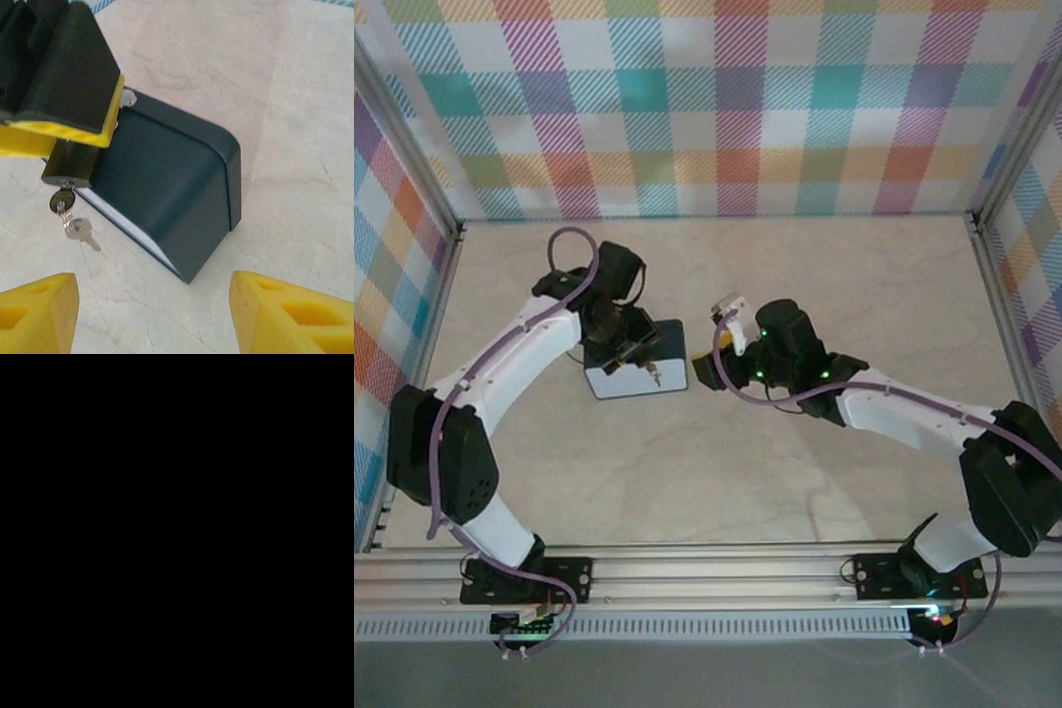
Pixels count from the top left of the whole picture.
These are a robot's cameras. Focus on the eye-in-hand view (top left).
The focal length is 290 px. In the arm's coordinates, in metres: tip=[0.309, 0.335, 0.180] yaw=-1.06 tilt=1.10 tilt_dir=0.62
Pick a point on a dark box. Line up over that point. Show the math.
Dark box: at (167, 185)
Going straight down, the gripper lands at: (198, 345)
Error right in the picture ~ 0.001 m
Error up in the picture ~ 0.065 m
Picture right, in the arm's axes = (cos(yaw), sin(yaw)) = (cos(-1.06), sin(-1.06)) = (0.489, -0.872)
Picture up, in the arm's axes = (-sin(yaw), cos(yaw)) = (0.872, 0.489)
Move = error right * picture right + error up * picture up = 0.001 * (0.489, -0.872) + 0.065 * (0.872, 0.489) = (0.057, 0.031) m
Target = tip + move = (0.309, 0.335) + (0.057, 0.031) = (0.366, 0.366) m
Distance to move = sqrt(0.057**2 + 0.031**2) = 0.065 m
Lined up already (within 0.02 m)? 0.065 >= 0.02, so no
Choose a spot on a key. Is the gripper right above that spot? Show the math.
Key: at (62, 201)
Going straight down, the gripper lands at: (198, 345)
Error right in the picture ~ -0.060 m
Error up in the picture ~ 0.060 m
Picture right, in the arm's axes = (cos(yaw), sin(yaw)) = (cos(-1.06), sin(-1.06)) = (0.489, -0.872)
Picture up, in the arm's axes = (-sin(yaw), cos(yaw)) = (0.872, 0.489)
Move = error right * picture right + error up * picture up = -0.060 * (0.489, -0.872) + 0.060 * (0.872, 0.489) = (0.023, 0.082) m
Target = tip + move = (0.309, 0.335) + (0.023, 0.082) = (0.332, 0.417) m
Distance to move = sqrt(0.023**2 + 0.082**2) = 0.085 m
Lined up (within 0.02 m)? 0.085 >= 0.02, so no
